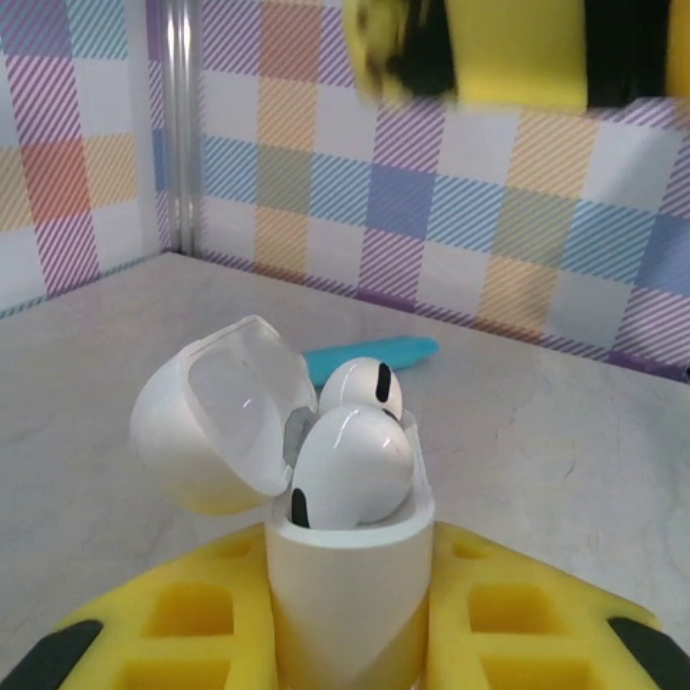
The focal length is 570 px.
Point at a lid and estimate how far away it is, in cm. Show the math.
Pixel: (214, 410)
Edge pixels: (171, 360), (289, 478)
Size in pixels = sqrt((289 - 171)**2 + (478 - 360)**2) = 167 px
Actual size ~ 2.0 cm
Depth = focal length * actual size / size in pixels = 570 * 2.0 / 167 = 6.8 cm
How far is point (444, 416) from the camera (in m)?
0.522
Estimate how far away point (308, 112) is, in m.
0.757
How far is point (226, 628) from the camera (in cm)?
6.8
